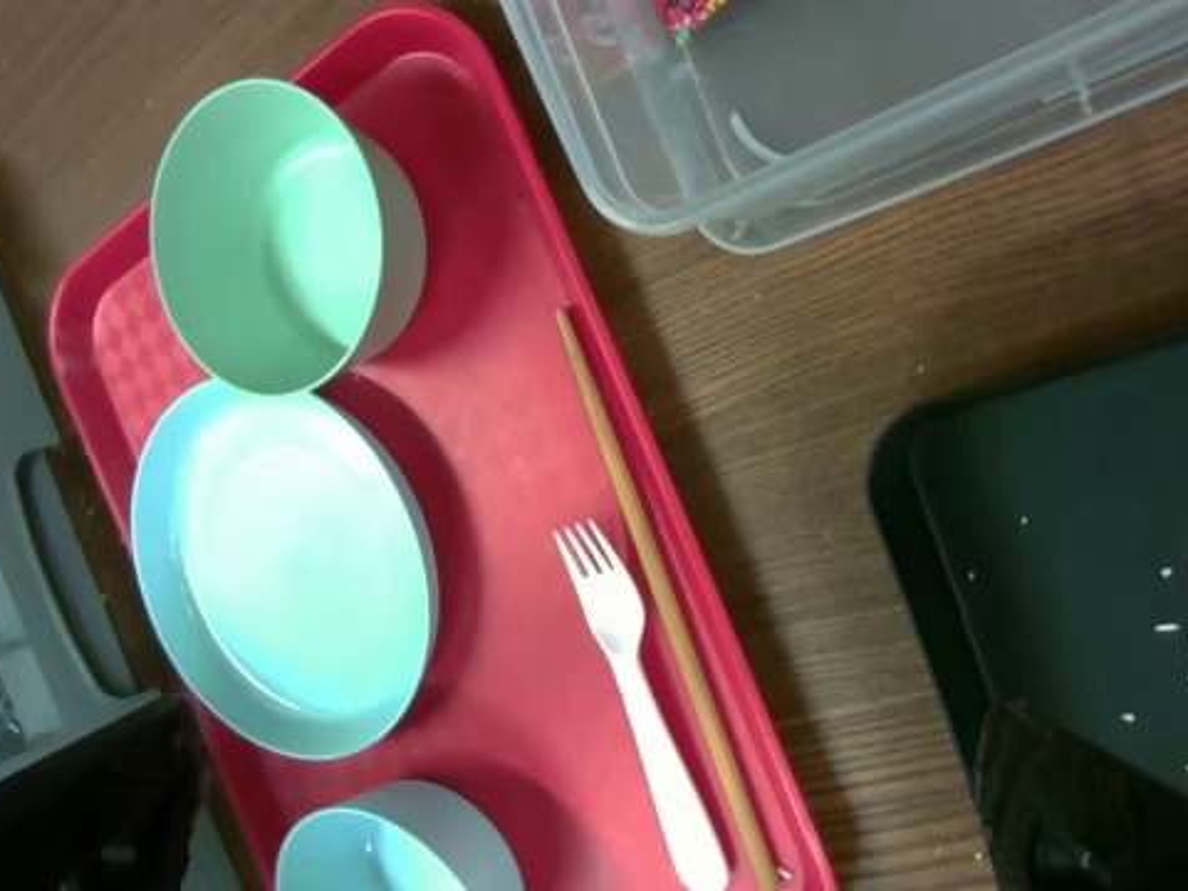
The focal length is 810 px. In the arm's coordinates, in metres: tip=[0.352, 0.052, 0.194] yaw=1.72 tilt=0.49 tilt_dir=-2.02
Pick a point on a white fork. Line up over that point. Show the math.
White fork: at (605, 585)
Going straight down, the gripper lands at: (827, 459)
Offset right in the picture ~ -0.080 m
Offset up in the picture ~ -0.055 m
Picture right, in the arm's axes = (cos(yaw), sin(yaw)) = (cos(1.72), sin(1.72)) = (-0.149, 0.989)
Picture up, in the arm's axes = (-sin(yaw), cos(yaw)) = (-0.989, -0.149)
Move = offset right * picture right + offset up * picture up = -0.080 * (-0.149, 0.989) + (-0.055) * (-0.989, -0.149) = (0.066, -0.071) m
Target = tip + move = (0.352, 0.052) + (0.066, -0.071) = (0.418, -0.019) m
Distance to move = sqrt(0.066**2 + (-0.071)**2) = 0.097 m
Lined up already (within 0.02 m)? 0.097 >= 0.02, so no
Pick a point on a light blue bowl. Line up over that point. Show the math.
Light blue bowl: at (429, 830)
Going straight down, the gripper lands at: (827, 459)
Offset right in the picture ~ -0.150 m
Offset up in the picture ~ -0.166 m
Picture right, in the arm's axes = (cos(yaw), sin(yaw)) = (cos(1.72), sin(1.72)) = (-0.149, 0.989)
Picture up, in the arm's axes = (-sin(yaw), cos(yaw)) = (-0.989, -0.149)
Move = offset right * picture right + offset up * picture up = -0.150 * (-0.149, 0.989) + (-0.166) * (-0.989, -0.149) = (0.187, -0.124) m
Target = tip + move = (0.352, 0.052) + (0.187, -0.124) = (0.539, -0.072) m
Distance to move = sqrt(0.187**2 + (-0.124)**2) = 0.224 m
Lined up already (within 0.02 m)? 0.224 >= 0.02, so no
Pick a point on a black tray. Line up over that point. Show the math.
Black tray: at (1087, 478)
Going straight down, the gripper lands at: (827, 459)
Offset right in the picture ~ 0.078 m
Offset up in the picture ~ 0.000 m
Picture right, in the arm's axes = (cos(yaw), sin(yaw)) = (cos(1.72), sin(1.72)) = (-0.149, 0.989)
Picture up, in the arm's axes = (-sin(yaw), cos(yaw)) = (-0.989, -0.149)
Move = offset right * picture right + offset up * picture up = 0.078 * (-0.149, 0.989) + 0.000 * (-0.989, -0.149) = (-0.012, 0.077) m
Target = tip + move = (0.352, 0.052) + (-0.012, 0.077) = (0.340, 0.129) m
Distance to move = sqrt((-0.012)**2 + 0.077**2) = 0.078 m
Lined up already (within 0.02 m)? 0.078 >= 0.02, so no
